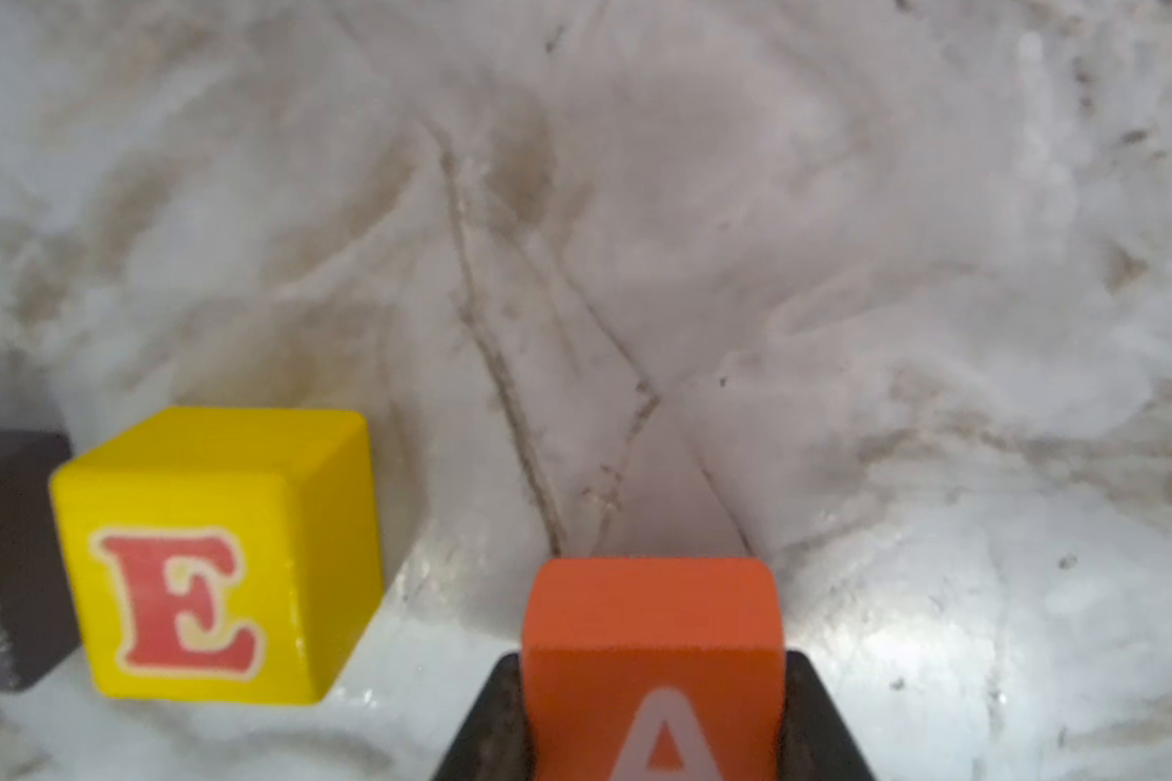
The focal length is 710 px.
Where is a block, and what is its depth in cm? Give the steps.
Location: (654, 707)
Opposite edges: (527, 708), (781, 710)
Size in pixels = √((781 − 527)² + (710 − 708)²) = 254 px
True size ≈ 2.9 cm
Depth = focal length × true size / size in pixels = 710 × 2.9 / 254 = 8.1 cm
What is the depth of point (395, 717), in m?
0.108
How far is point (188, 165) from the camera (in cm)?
9.0
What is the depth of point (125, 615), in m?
0.083
